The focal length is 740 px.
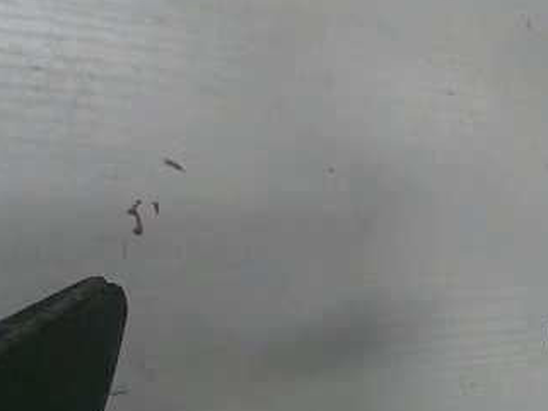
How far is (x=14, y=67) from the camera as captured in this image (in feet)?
0.589

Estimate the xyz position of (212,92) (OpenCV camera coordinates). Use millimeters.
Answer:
(-15, -29, 195)

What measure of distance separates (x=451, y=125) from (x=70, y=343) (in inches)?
5.26

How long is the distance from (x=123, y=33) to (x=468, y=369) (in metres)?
0.140

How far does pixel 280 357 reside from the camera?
20.4cm

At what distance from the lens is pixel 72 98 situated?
18.4cm

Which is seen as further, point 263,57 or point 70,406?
point 263,57

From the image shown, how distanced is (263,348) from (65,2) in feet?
0.331

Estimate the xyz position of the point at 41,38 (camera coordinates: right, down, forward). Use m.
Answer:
(-0.054, -0.039, 0.181)

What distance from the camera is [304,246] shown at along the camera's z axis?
205 millimetres

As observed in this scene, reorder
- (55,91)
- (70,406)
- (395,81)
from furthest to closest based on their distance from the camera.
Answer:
1. (395,81)
2. (55,91)
3. (70,406)

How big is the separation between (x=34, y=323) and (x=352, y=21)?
0.413 feet

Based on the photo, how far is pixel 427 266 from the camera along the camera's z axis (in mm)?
218

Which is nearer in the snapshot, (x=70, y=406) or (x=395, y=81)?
(x=70, y=406)

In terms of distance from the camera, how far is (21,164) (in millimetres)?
181

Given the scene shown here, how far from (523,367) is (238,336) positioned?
97 mm

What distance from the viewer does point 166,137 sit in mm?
191

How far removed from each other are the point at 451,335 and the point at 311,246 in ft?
0.179

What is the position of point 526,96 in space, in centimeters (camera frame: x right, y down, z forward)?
(8.0, -3.5, 22.6)

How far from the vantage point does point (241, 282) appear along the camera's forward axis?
0.200 m

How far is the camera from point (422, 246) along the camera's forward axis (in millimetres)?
217

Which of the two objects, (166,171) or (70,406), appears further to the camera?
(166,171)

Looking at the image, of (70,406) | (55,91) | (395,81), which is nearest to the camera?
(70,406)
